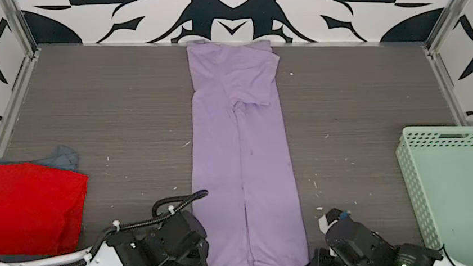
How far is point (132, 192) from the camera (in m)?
0.950
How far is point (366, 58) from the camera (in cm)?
125.6
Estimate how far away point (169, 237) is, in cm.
65.7
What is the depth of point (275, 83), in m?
1.144
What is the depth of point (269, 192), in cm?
94.7
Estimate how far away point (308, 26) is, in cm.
124.6
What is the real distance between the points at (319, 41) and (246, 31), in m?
0.225
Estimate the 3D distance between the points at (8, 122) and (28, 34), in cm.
26.8
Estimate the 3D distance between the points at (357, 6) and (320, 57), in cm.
17.4
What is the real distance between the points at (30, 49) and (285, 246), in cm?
90.6
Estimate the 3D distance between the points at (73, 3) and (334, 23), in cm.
74.1
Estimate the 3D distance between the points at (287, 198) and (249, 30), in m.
0.518
